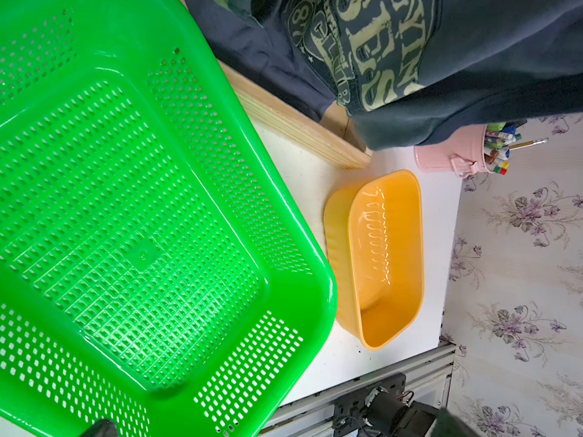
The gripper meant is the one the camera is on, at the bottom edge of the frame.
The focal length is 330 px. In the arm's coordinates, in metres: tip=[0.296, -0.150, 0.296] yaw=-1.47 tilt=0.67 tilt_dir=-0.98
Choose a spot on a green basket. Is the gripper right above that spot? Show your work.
Green basket: pixel (83, 261)
Where the gripper would land: (114, 262)
Error right in the image ≈ -0.027 m
Error up in the image ≈ 0.004 m
Image right, in the arm's axes = (cos(yaw), sin(yaw)) = (cos(-1.47), sin(-1.47)) = (0.101, -0.995)
Image up, in the arm's axes = (-sin(yaw), cos(yaw)) = (0.995, 0.101)
Move = error right × image right + error up × image up = -0.027 × (0.101, -0.995) + 0.004 × (0.995, 0.101) = (0.001, 0.027) m
Goal = tip + move = (0.296, -0.150) + (0.001, 0.027) = (0.297, -0.123) m
Distance to move = √(0.001² + 0.027²) = 0.027 m
Lined up (within 0.02 m)? 0.027 ≥ 0.02, so no
